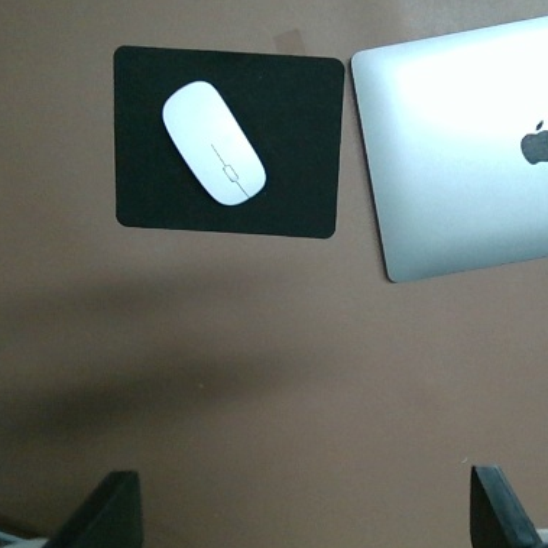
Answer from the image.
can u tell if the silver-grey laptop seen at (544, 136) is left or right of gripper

Right

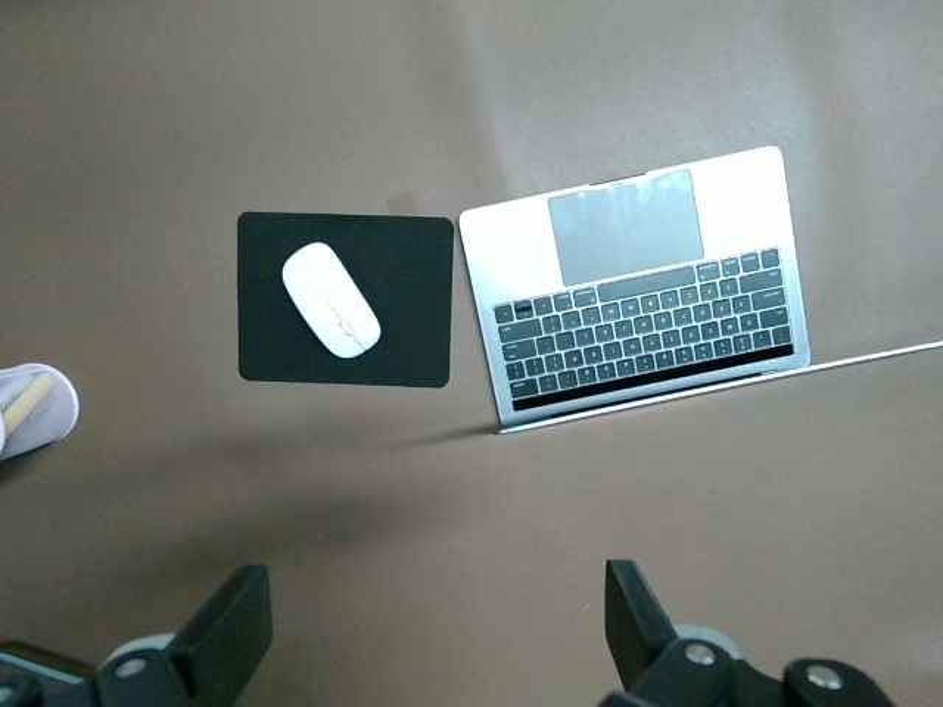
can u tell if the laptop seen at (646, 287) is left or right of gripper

Right

